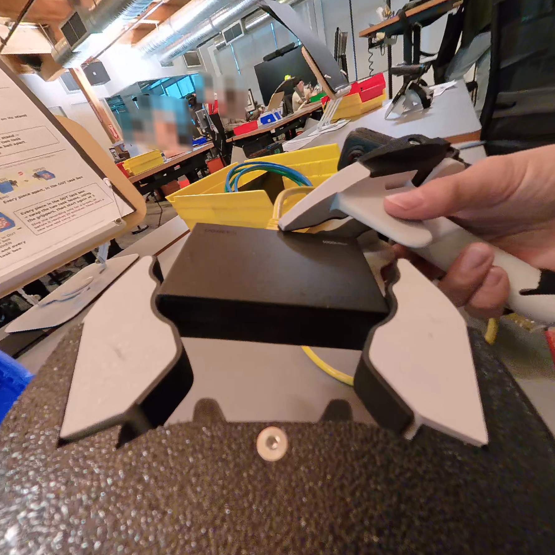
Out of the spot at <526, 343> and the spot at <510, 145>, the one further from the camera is the spot at <510, 145>.
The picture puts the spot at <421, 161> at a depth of 147 mm.
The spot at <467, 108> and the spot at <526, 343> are 892 mm apart.
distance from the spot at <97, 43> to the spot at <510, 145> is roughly 6264 mm
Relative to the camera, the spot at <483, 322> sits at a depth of 205 mm.
